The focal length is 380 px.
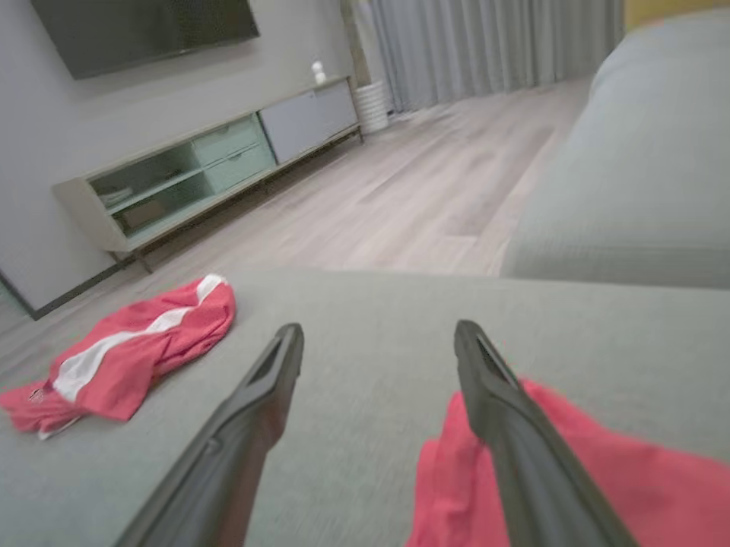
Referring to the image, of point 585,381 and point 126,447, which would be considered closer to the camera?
point 585,381

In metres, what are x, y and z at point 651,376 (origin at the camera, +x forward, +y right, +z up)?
(0.207, 0.166, -0.060)

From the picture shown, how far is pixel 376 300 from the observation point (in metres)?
0.376

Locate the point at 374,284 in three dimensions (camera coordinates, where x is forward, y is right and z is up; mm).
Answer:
(415, 10, -13)

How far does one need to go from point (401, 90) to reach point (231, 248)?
8.838ft

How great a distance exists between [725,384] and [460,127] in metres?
2.657

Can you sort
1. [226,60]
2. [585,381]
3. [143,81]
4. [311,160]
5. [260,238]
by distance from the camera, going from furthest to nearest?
1. [311,160]
2. [226,60]
3. [143,81]
4. [260,238]
5. [585,381]

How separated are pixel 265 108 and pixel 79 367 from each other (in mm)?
2188

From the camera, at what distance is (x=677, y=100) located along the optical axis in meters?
0.649

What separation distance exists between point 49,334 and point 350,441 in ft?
6.180

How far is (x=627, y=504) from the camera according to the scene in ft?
0.398

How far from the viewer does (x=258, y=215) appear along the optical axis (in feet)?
7.128

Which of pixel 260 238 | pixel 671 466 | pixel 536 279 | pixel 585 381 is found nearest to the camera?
pixel 671 466

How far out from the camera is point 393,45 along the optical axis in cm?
354.6

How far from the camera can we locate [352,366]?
0.288 m

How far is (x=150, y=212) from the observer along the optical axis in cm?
201.3

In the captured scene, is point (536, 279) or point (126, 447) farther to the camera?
point (536, 279)

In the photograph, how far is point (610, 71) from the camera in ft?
4.192

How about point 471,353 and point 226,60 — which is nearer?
point 471,353

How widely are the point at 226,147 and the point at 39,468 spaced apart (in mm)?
2036

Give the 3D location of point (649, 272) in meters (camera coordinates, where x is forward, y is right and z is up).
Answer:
(0.388, 0.302, 0.002)

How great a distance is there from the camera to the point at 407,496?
0.185m

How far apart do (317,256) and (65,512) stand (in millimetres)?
1224
